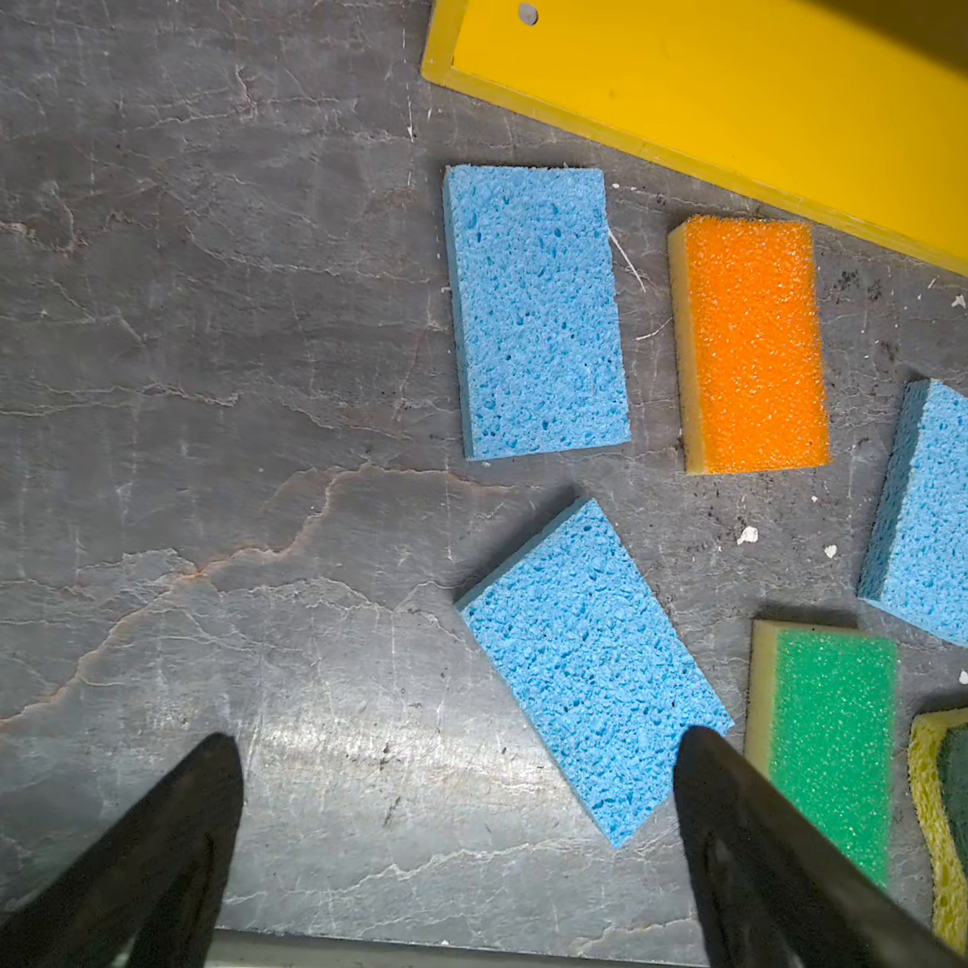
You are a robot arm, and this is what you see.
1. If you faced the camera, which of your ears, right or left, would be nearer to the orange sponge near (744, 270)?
left
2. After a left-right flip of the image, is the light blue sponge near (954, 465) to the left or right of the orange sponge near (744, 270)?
left
